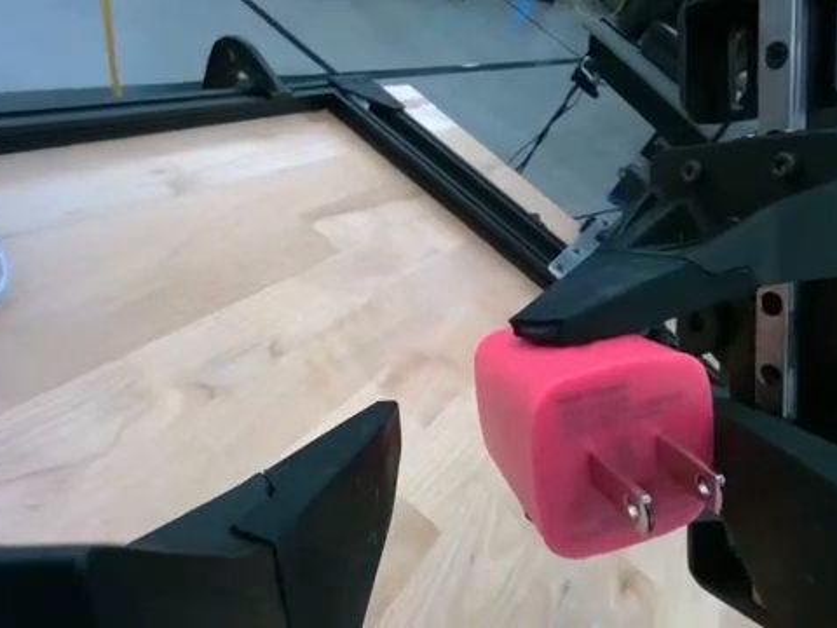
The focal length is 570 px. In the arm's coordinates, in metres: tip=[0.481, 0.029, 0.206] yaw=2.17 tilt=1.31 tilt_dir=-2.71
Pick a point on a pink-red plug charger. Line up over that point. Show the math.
Pink-red plug charger: at (592, 433)
Spot straight below the gripper: (547, 418)
Error right in the picture ≈ 0.001 m
Error up in the picture ≈ -0.011 m
Picture right, in the arm's axes = (cos(yaw), sin(yaw)) = (cos(2.17), sin(2.17)) = (-0.564, 0.826)
Picture up, in the arm's axes = (-sin(yaw), cos(yaw)) = (-0.826, -0.564)
Move = error right × picture right + error up × picture up = 0.001 × (-0.564, 0.826) + (-0.011) × (-0.826, -0.564) = (0.009, 0.007) m
New position = tip + move = (0.481, 0.029) + (0.009, 0.007) = (0.490, 0.036) m
Distance to move = √(0.009² + 0.007²) = 0.011 m
Lined up before moving (within 0.02 m)? 0.011 < 0.02, so yes
